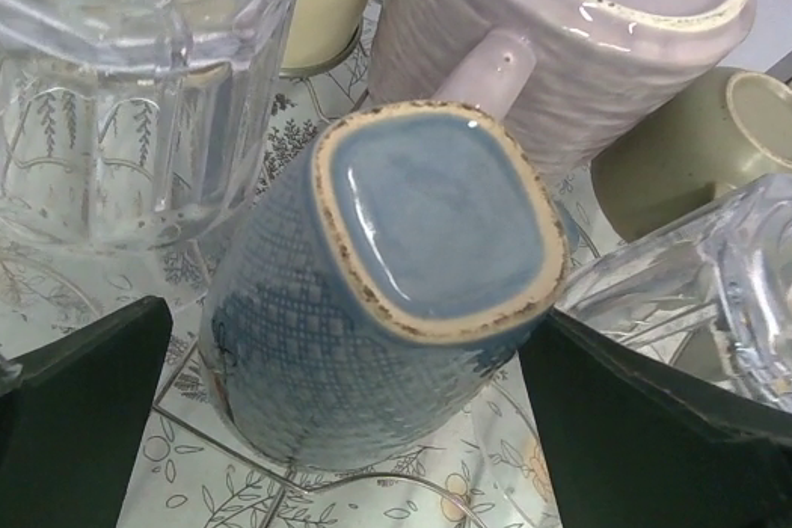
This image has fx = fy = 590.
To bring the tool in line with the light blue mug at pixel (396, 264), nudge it right.
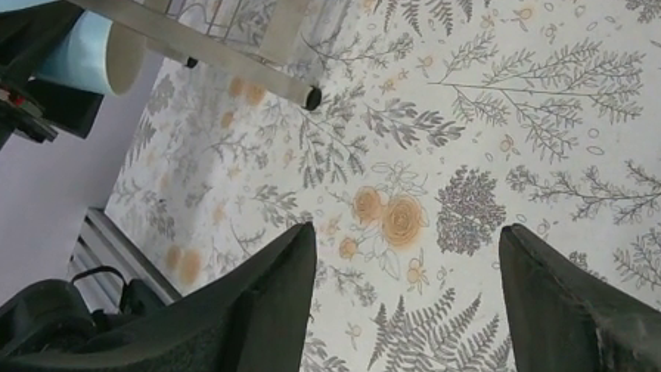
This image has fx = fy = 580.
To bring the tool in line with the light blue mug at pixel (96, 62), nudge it left.
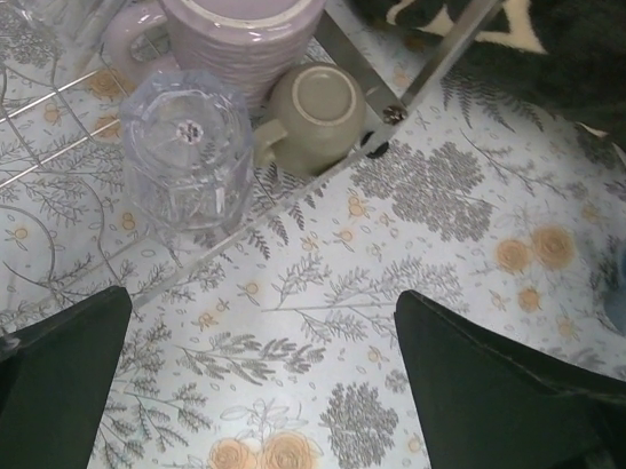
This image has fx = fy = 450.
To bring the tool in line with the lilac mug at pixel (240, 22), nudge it left.
